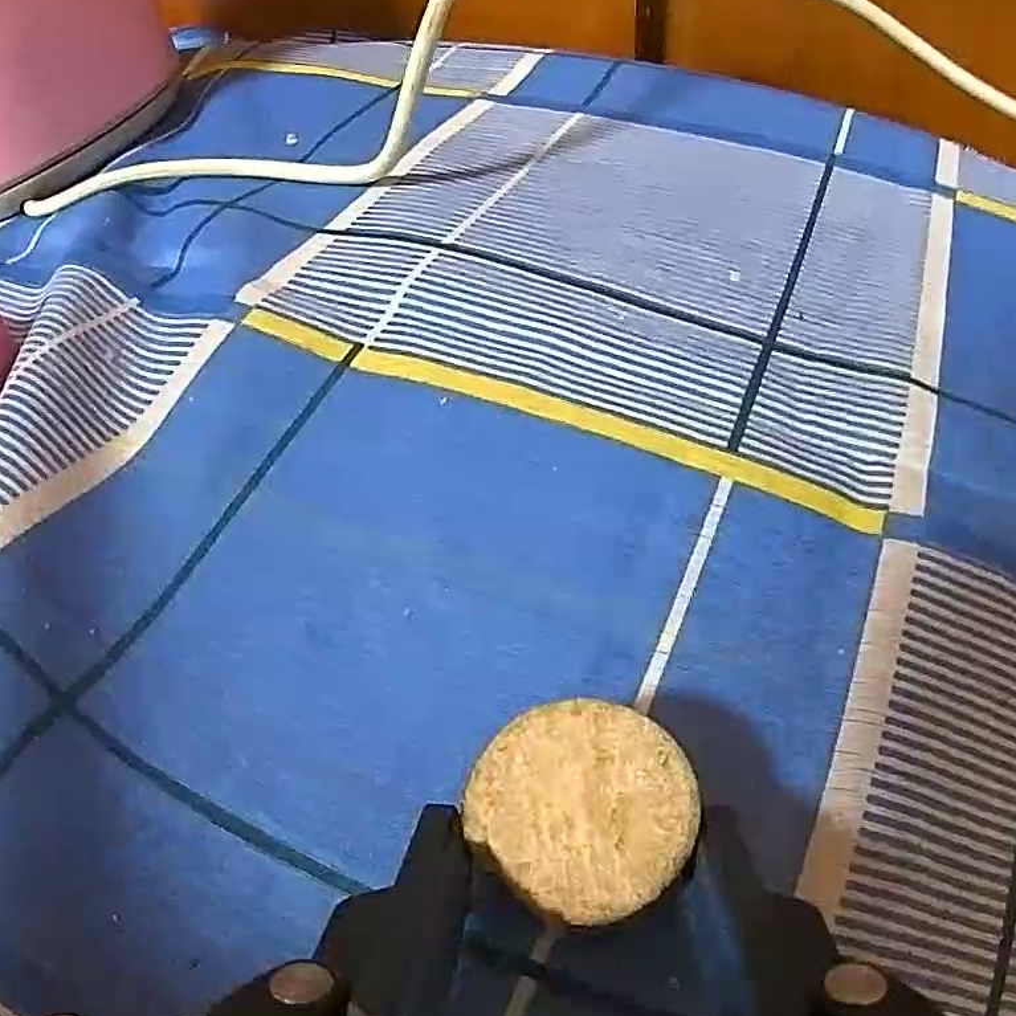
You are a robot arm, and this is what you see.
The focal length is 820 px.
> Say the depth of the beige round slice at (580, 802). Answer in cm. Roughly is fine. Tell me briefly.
Maybe 11 centimeters.
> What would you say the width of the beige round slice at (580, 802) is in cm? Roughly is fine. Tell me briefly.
About 3 centimeters.
